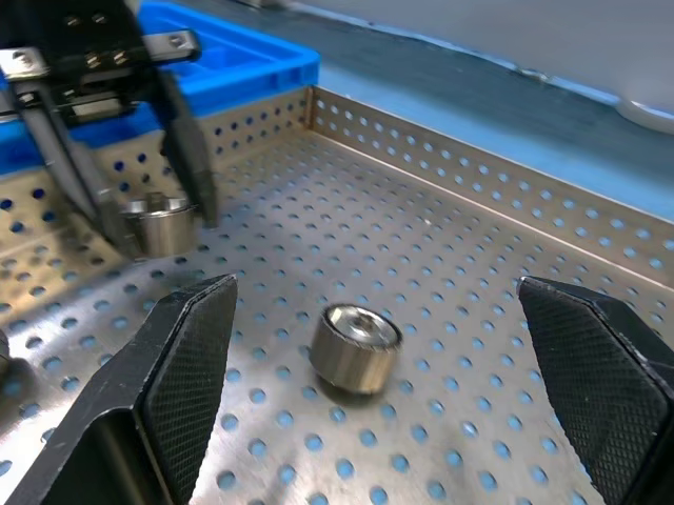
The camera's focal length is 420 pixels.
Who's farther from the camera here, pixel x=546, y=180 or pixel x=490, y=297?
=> Pixel x=546, y=180.
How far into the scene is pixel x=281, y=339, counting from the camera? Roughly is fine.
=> Roughly 0.19 metres.
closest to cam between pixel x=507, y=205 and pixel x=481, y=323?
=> Pixel x=481, y=323.
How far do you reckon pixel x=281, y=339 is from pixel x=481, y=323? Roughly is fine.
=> Roughly 0.10 metres.
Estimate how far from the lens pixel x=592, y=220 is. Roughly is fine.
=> Roughly 0.26 metres.
